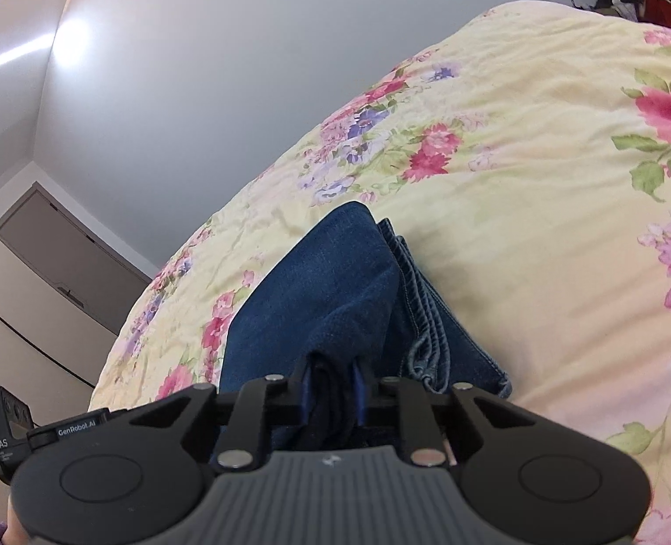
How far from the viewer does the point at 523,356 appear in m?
0.174

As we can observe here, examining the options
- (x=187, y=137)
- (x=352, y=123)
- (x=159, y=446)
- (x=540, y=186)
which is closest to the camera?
(x=159, y=446)

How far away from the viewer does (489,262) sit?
0.235 metres

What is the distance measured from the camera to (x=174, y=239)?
2.688 m

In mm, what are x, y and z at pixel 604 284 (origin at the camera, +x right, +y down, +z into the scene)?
(170, 6, 156)

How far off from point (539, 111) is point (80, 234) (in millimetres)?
3314

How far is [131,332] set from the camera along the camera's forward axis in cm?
91.7

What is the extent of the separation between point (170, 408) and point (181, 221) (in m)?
2.810

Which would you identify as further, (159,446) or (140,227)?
(140,227)

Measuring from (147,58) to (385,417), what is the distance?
8.019 feet

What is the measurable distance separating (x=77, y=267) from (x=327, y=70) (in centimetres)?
254.2

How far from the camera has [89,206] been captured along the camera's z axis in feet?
8.043

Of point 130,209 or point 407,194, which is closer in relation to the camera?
point 407,194

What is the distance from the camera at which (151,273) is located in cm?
290.1

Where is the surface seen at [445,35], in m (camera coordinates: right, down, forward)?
(0.611, -1.333, 1.406)

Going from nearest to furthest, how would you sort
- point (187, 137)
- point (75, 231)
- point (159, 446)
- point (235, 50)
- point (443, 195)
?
point (159, 446), point (443, 195), point (235, 50), point (187, 137), point (75, 231)

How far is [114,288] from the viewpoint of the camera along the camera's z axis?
2.484m

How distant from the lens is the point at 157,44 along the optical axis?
4.955 ft

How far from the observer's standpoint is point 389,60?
5.132 ft

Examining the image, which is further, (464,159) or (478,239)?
(464,159)

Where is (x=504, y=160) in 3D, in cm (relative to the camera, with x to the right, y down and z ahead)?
(17.4, -11.7, 29.3)

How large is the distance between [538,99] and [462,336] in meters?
0.333

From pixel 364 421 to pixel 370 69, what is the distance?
195.9 cm
